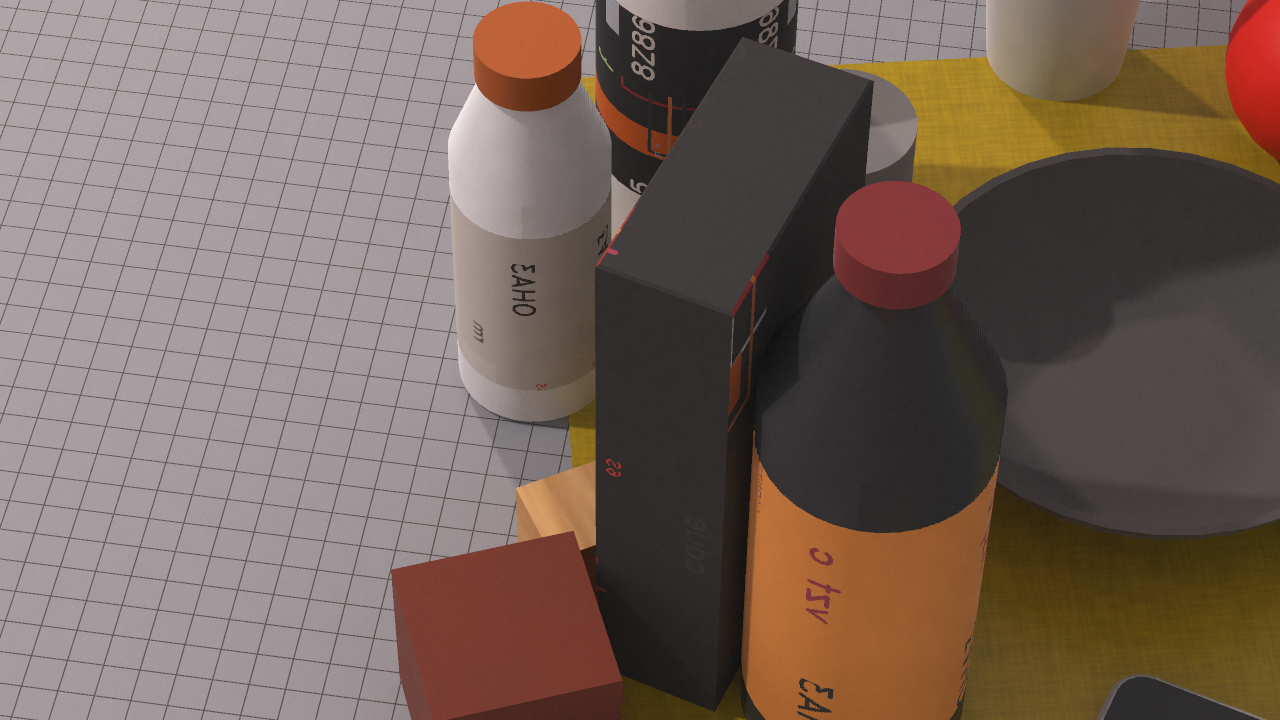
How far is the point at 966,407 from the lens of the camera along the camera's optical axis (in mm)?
837

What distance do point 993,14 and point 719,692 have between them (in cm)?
27.0

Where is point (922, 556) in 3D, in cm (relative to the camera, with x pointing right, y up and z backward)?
(7.2, -5.0, -86.3)

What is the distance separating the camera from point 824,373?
2.729 ft

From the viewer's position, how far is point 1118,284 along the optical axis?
1.055 meters

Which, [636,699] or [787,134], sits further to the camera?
[636,699]

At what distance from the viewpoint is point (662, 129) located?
39.56 inches

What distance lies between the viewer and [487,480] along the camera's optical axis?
1.014 meters

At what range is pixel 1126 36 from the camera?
1.103 metres

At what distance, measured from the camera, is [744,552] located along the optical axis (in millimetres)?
924

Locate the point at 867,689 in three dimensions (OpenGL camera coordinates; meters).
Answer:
(0.061, -0.088, -0.906)

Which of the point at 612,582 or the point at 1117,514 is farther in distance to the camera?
the point at 1117,514

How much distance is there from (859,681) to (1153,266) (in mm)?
216

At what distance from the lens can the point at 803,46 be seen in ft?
3.713

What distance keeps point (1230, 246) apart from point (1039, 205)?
61 millimetres

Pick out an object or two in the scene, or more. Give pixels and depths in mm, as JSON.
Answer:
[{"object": "box", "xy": [703, 350], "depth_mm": 840}, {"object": "bottle", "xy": [528, 216], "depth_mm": 955}]

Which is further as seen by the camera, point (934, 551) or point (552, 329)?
point (552, 329)

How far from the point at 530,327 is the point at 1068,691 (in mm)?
188
